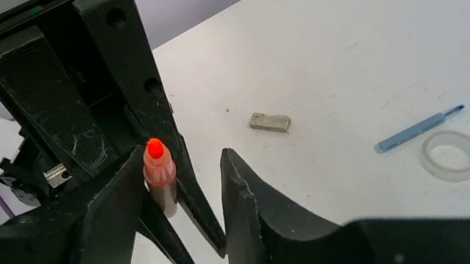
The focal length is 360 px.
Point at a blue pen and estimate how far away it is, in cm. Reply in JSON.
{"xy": [438, 118], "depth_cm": 39.8}
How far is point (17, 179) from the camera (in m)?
0.433
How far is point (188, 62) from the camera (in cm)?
65.9
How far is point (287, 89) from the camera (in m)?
0.525
